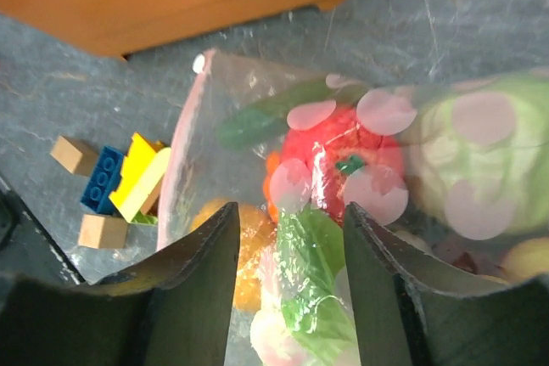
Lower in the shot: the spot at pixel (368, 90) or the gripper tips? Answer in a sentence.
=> In the shot, the gripper tips appear lower than the spot at pixel (368, 90).
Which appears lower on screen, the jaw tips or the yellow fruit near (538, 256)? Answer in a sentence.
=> In the photo, the yellow fruit near (538, 256) appears lower than the jaw tips.
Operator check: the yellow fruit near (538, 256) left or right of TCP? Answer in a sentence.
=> I'd say right.
